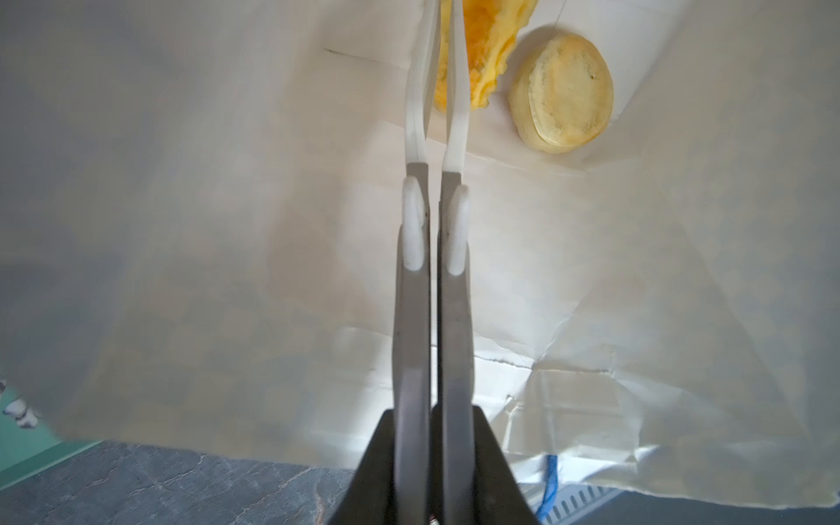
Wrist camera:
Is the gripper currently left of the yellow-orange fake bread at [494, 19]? Yes.
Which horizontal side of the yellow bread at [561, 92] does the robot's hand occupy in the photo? Left.
